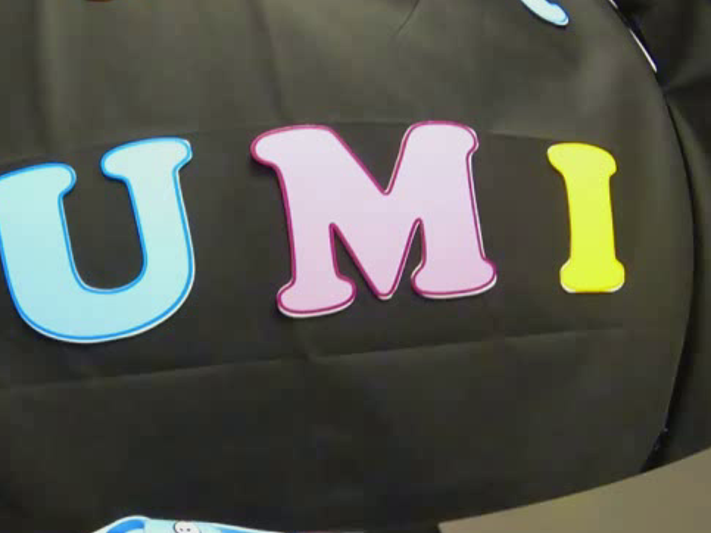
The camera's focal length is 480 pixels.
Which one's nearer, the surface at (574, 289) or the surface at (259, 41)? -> the surface at (259, 41)
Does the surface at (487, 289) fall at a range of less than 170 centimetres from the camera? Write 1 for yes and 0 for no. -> 1
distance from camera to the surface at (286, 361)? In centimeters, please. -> 70.5 centimetres
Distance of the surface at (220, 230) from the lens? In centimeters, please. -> 67.2 centimetres
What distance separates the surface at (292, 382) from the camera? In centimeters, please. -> 70.9 centimetres
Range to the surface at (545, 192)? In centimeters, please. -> 81.1 centimetres
